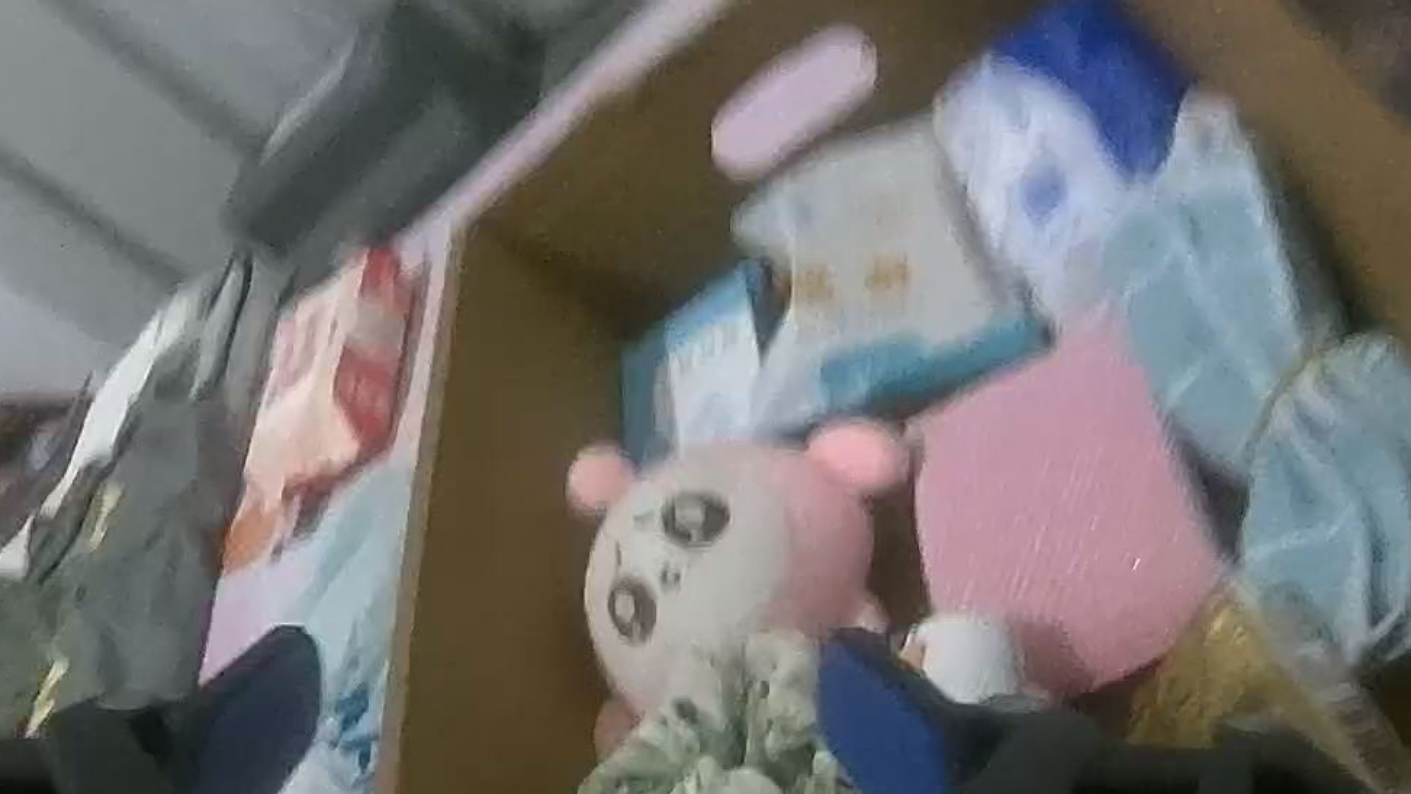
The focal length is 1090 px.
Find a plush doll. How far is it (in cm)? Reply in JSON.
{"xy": [738, 539], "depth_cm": 31.2}
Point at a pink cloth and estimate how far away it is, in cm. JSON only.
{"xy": [1060, 513], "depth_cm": 26.9}
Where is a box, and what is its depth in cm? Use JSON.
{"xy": [520, 369], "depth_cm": 43.4}
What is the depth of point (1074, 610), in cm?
25.2
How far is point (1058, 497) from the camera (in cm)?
27.3
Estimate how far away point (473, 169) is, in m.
2.179
